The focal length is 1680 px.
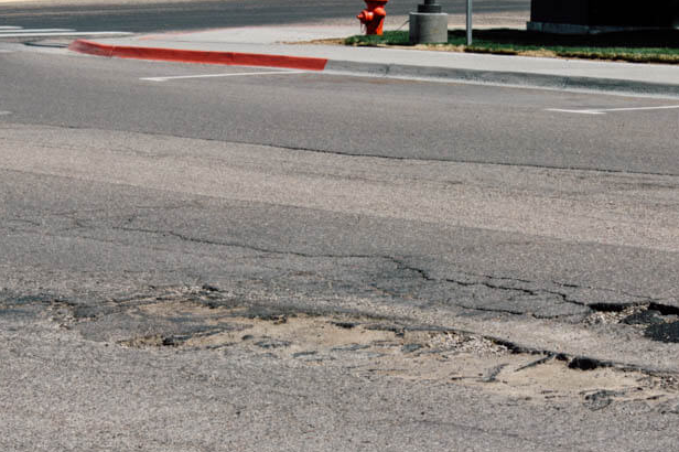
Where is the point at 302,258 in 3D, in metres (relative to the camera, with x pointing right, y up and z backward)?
(-0.19, -0.17, -8.96)

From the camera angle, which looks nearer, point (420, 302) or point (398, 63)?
point (420, 302)

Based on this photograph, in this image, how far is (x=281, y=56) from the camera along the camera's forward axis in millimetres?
21309

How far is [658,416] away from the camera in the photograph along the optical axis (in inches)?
240

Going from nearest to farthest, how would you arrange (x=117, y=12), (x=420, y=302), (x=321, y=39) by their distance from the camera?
(x=420, y=302)
(x=321, y=39)
(x=117, y=12)

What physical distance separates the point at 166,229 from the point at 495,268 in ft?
6.90

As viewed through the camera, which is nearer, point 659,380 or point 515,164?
point 659,380

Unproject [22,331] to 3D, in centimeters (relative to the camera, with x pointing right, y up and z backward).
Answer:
(-137, -45, -740)

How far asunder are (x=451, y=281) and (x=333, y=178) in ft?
11.8

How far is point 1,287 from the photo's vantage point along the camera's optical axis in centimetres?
826

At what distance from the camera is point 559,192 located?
11.2 m

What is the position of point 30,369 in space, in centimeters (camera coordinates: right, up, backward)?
(-122, -57, -677)

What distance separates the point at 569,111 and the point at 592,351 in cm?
957

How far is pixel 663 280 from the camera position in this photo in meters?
8.34

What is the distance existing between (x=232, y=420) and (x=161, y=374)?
0.73 meters

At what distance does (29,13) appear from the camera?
98.6ft

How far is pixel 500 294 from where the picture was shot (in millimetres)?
8062

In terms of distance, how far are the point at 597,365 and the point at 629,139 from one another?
753cm

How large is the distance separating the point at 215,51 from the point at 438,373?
50.7 feet

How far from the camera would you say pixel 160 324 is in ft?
24.7

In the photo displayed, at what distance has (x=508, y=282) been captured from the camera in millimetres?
8330

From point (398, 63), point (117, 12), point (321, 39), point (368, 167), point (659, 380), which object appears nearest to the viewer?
point (659, 380)

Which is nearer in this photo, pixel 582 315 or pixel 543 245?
pixel 582 315
